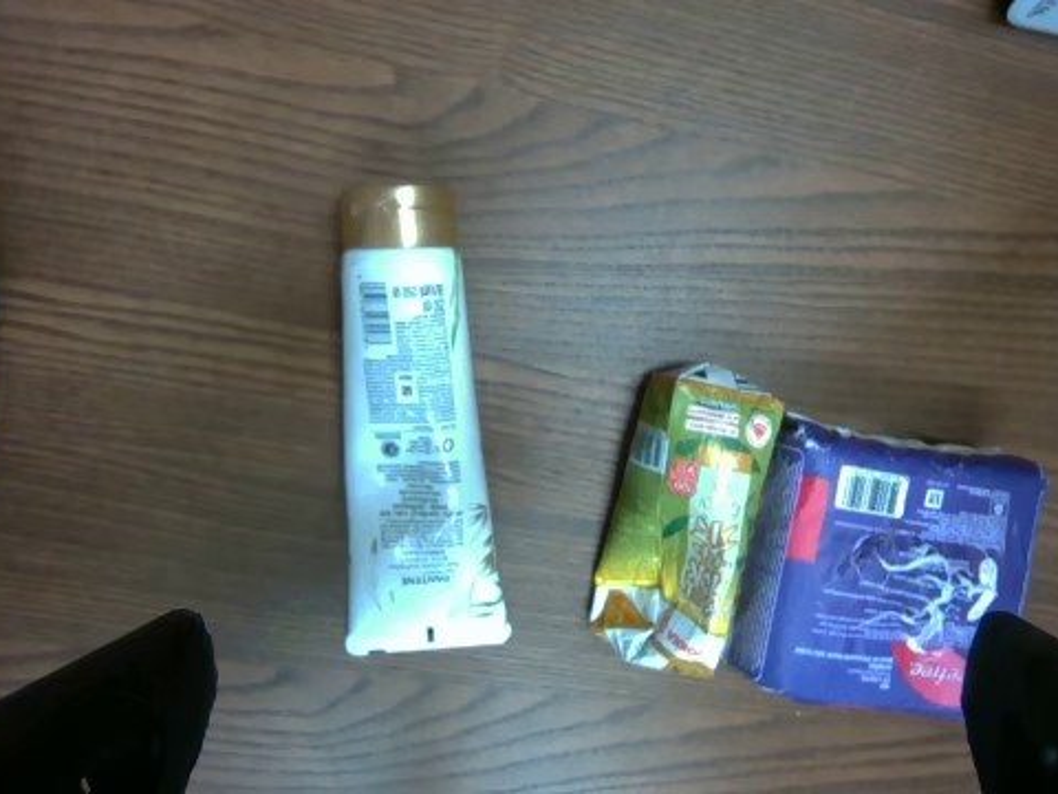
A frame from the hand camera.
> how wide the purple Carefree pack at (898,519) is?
~13.1 cm.
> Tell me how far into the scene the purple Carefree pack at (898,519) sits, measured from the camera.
~31.6 cm.
